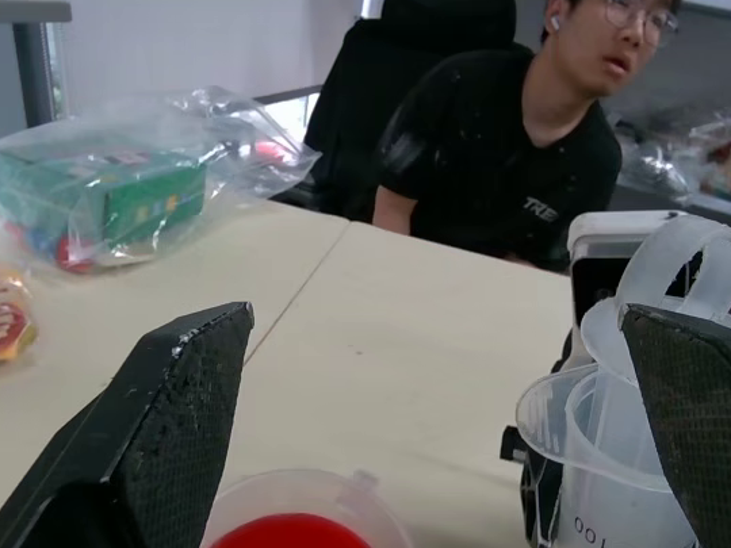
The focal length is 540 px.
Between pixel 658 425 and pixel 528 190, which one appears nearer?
pixel 658 425

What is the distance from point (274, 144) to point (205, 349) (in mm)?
638

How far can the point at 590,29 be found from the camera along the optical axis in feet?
2.67

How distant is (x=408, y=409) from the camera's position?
16.41 inches

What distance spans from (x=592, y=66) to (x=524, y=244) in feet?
1.04

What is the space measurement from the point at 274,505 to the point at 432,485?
0.15 metres

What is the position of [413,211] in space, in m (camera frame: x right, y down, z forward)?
(0.090, -0.116, 0.992)

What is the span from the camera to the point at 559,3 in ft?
2.75

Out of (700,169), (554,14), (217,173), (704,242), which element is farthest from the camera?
(700,169)

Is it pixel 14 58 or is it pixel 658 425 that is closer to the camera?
pixel 658 425

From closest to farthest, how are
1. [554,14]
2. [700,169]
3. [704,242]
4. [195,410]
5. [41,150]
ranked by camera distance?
[195,410] < [704,242] < [41,150] < [554,14] < [700,169]

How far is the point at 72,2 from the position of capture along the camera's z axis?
0.78 metres

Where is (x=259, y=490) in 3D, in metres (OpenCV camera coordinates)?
(-0.045, 0.092, 0.225)

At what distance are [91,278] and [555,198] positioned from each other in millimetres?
744

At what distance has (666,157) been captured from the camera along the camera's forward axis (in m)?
1.41

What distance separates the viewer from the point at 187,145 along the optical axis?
0.61m

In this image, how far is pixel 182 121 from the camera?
647 mm

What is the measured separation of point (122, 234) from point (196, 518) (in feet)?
1.62

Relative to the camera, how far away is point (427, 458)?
0.37 meters

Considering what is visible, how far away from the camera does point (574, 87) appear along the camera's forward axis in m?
0.86

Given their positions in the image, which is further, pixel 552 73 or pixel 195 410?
pixel 552 73

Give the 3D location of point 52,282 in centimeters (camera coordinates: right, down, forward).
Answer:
(-28.5, 0.7, 49.2)

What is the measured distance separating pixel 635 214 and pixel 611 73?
760 millimetres
